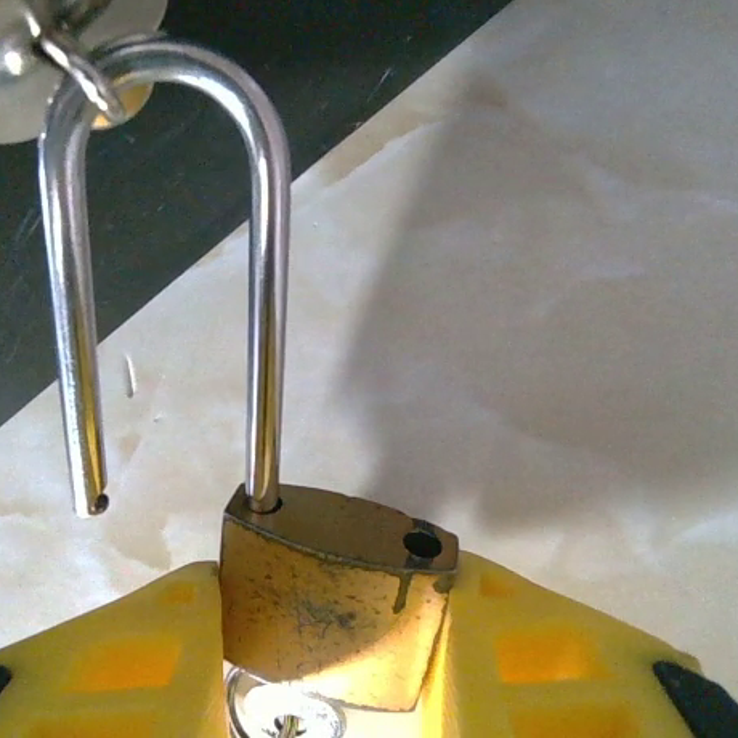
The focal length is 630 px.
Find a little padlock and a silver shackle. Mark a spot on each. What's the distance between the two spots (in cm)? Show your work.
Little padlock: at (336, 581), depth ≈ 7.7 cm
Silver shackle: at (132, 60), depth ≈ 5.8 cm
Offset in the image plane ≈ 5.8 cm
Depth offset = 7.7 − 5.8 = 1.9 cm
Total distance = √(offset in the image plane² + depth offset²) = √(5.8² + 1.9²) = 6.1 cm
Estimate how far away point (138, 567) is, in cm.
11.4
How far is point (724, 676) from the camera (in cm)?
8.9
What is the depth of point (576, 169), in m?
0.100
